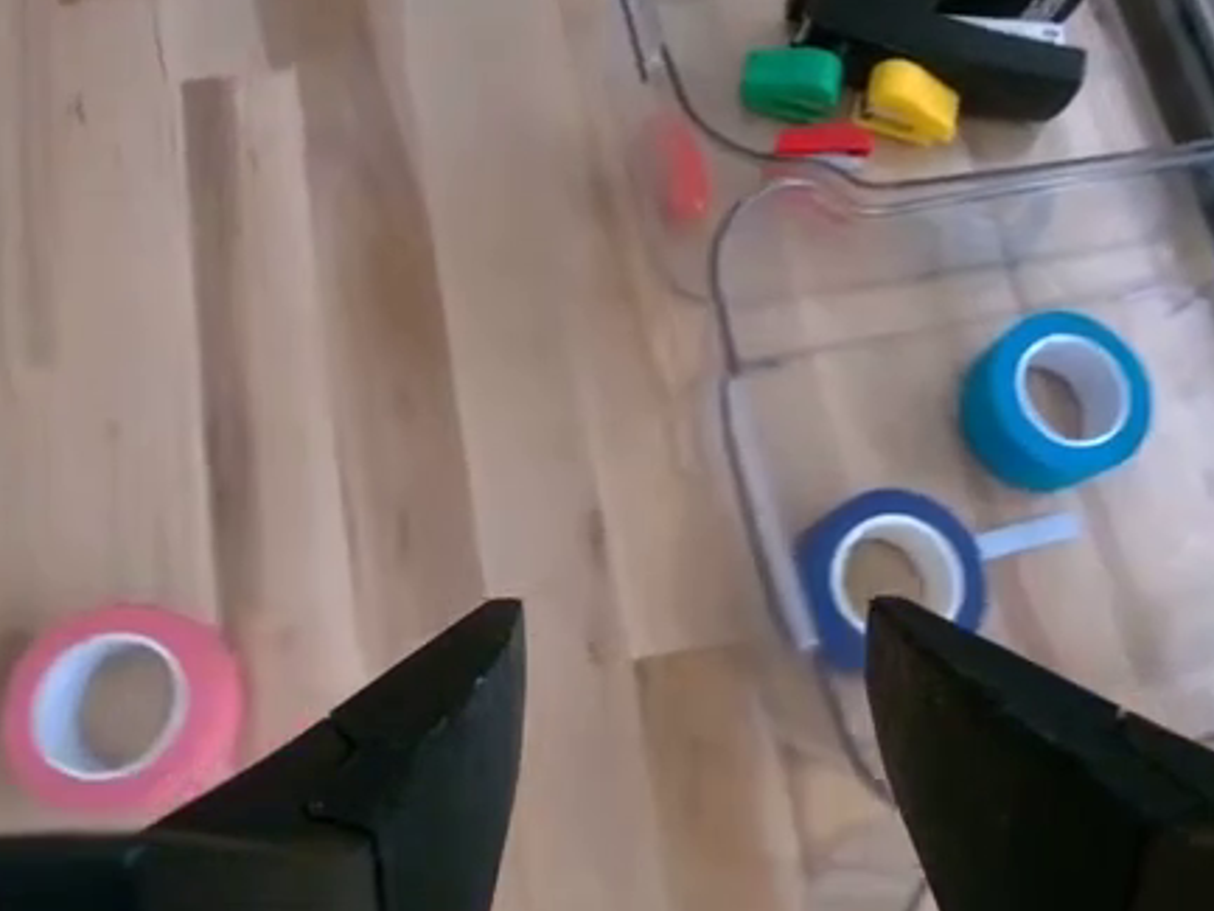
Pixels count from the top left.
(1) How much jaw opening does the light blue tape near (x=1064, y=346) require (centimetres)? Digits only.
Solution: 6.6
(2) Estimate how far from the lens the light blue tape near (x=1064, y=346) is. (Unit: centimetres) Digits only.
Solution: 33.2
(3) Looking at this photo, what's the depth of the pink tape roll (centimetres)? Digits only.
Solution: 26.7
